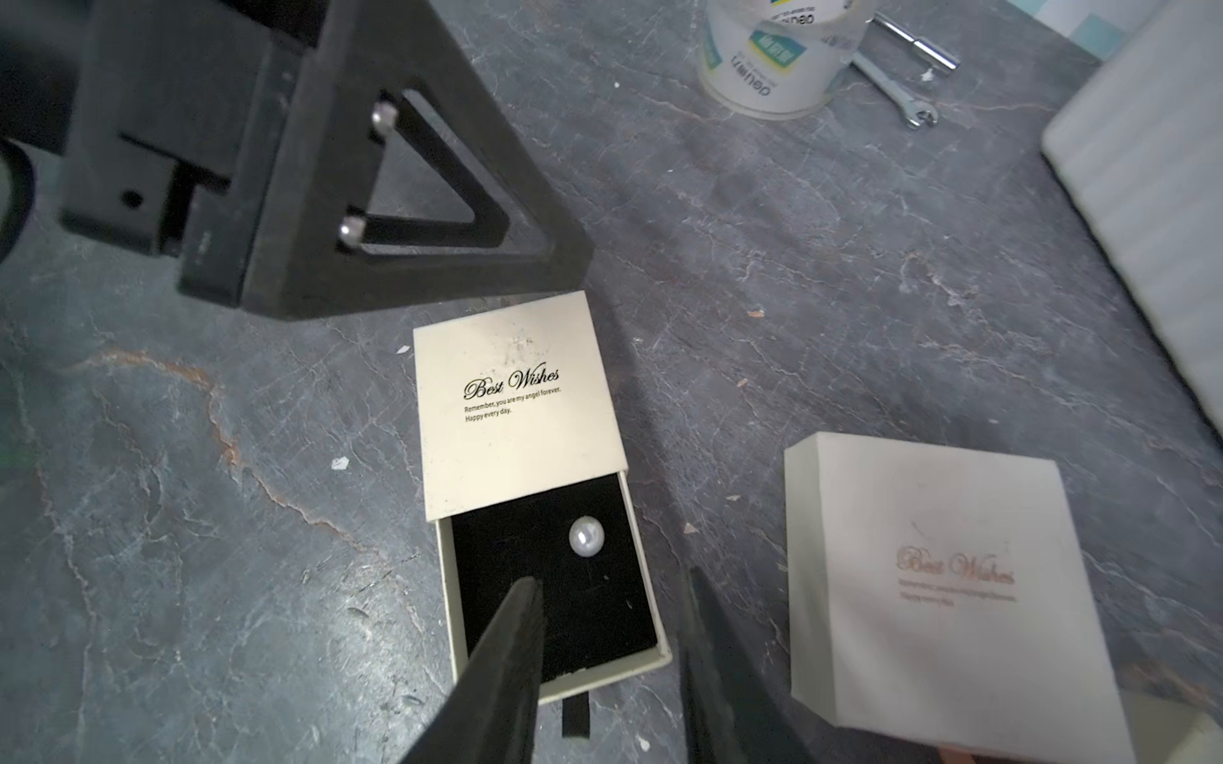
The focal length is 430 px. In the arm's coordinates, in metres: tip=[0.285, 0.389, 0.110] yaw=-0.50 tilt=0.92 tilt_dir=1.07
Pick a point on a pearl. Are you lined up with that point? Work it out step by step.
Pearl: pixel (583, 531)
Spot straight below the gripper: (603, 607)
Offset right in the picture ≈ -0.008 m
Offset up in the picture ≈ 0.025 m
Picture right, in the arm's axes = (cos(yaw), sin(yaw)) = (cos(-0.50), sin(-0.50)) = (0.878, -0.479)
Picture up, in the arm's axes = (-sin(yaw), cos(yaw)) = (0.479, 0.878)
Move = offset right * picture right + offset up * picture up = -0.008 * (0.878, -0.479) + 0.025 * (0.479, 0.878) = (0.005, 0.026) m
New position = tip + move = (0.285, 0.389) + (0.005, 0.026) = (0.290, 0.415) m
Length of the move = sqrt(0.005^2 + 0.026^2) = 0.026 m
Lined up (within 0.02 m)? 0.026 >= 0.02, so no
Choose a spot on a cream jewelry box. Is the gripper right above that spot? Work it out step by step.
Cream jewelry box: pixel (520, 433)
Spot straight below the gripper: (603, 607)
Offset right in the picture ≈ -0.034 m
Offset up in the picture ≈ 0.059 m
Picture right, in the arm's axes = (cos(yaw), sin(yaw)) = (cos(-0.50), sin(-0.50)) = (0.878, -0.479)
Picture up, in the arm's axes = (-sin(yaw), cos(yaw)) = (0.479, 0.878)
Move = offset right * picture right + offset up * picture up = -0.034 * (0.878, -0.479) + 0.059 * (0.479, 0.878) = (-0.002, 0.068) m
New position = tip + move = (0.285, 0.389) + (-0.002, 0.068) = (0.283, 0.457) m
Length of the move = sqrt((-0.002)^2 + 0.068^2) = 0.068 m
Lined up (within 0.02 m)? 0.068 >= 0.02, so no
